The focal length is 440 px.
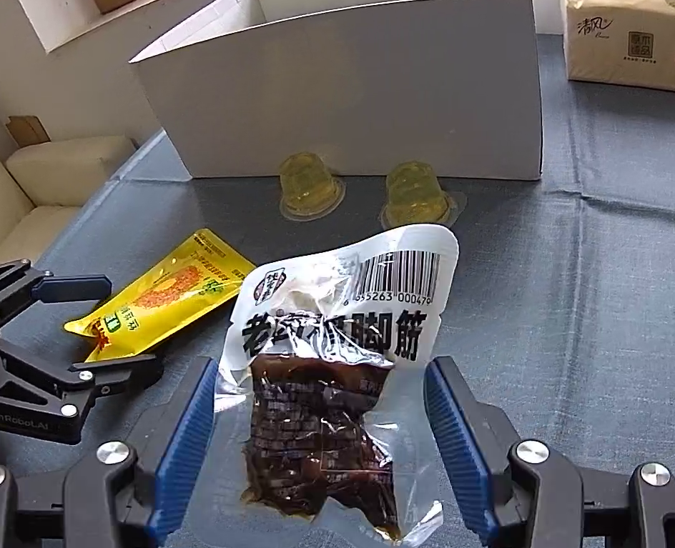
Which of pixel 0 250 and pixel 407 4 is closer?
pixel 407 4

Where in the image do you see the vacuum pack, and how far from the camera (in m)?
[327, 381], 0.107 m

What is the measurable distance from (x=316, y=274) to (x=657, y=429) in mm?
157

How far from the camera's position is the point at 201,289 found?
0.823ft

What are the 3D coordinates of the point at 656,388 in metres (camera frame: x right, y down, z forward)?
(0.141, 0.052, 0.152)

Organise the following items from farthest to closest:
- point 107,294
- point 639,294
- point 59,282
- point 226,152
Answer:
point 226,152 → point 107,294 → point 59,282 → point 639,294

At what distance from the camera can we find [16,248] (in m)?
0.967

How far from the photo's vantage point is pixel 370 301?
0.378ft

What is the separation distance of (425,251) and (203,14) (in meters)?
0.361

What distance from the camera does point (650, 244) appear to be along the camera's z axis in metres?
0.197

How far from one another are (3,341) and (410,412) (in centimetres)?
20.9

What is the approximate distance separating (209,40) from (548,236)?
0.240 m

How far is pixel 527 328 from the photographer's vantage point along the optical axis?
0.193 meters

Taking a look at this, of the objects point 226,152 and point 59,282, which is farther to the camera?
point 226,152

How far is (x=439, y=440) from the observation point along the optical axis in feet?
0.325

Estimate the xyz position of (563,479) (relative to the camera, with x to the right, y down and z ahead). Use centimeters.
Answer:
(4.1, 3.8, 6.6)

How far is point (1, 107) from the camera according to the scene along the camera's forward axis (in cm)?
100.2

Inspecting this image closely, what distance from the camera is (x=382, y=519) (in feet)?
0.316
